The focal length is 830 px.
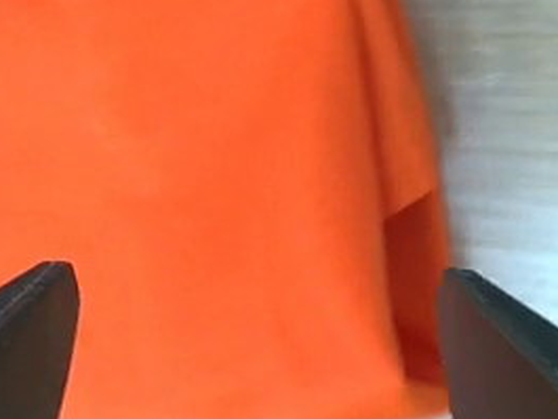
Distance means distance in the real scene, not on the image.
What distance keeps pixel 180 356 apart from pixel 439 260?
0.106m

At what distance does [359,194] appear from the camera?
263 mm

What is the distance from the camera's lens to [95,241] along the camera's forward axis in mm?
320

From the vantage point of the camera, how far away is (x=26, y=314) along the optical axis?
0.117 meters

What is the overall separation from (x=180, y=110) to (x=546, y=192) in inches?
5.05

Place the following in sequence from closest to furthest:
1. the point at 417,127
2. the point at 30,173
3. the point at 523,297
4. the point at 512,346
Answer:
the point at 512,346, the point at 417,127, the point at 523,297, the point at 30,173

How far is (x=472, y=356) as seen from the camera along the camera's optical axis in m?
0.123

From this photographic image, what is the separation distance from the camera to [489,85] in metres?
0.271

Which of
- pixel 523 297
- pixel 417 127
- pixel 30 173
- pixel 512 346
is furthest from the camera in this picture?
pixel 30 173

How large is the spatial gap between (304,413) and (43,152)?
0.139 metres

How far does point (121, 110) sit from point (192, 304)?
3.01 inches

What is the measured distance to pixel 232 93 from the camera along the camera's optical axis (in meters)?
0.283

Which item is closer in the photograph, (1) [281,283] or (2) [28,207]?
(1) [281,283]

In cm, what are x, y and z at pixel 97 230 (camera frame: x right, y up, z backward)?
(-7.0, -0.8, -31.8)

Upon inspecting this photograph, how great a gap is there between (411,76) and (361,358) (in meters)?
0.092

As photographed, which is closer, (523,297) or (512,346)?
(512,346)

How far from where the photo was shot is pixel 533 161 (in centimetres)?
27.2

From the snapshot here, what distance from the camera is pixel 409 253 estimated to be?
0.281m

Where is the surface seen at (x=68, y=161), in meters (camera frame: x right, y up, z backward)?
(-0.080, 0.019, -0.313)

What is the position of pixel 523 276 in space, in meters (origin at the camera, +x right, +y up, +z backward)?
(0.083, -0.023, -0.282)

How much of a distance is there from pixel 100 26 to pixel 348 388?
15.5 centimetres

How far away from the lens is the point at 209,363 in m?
0.311

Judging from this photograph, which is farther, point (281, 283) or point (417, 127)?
point (281, 283)
